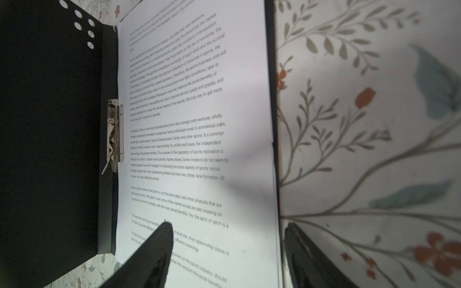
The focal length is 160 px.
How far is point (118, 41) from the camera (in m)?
0.222
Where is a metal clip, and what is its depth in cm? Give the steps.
Position in the image: (116, 149)
Edge pixels: (112, 170), (118, 102)
Size in the image = sqrt((118 - 112)**2 + (170 - 102)**2) = 68 px
Actual size ~ 8.6 cm
Depth = focal length * actual size / size in the image = 160 * 8.6 / 68 = 20.2 cm
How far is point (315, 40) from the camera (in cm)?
9.3
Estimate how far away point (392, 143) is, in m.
0.074
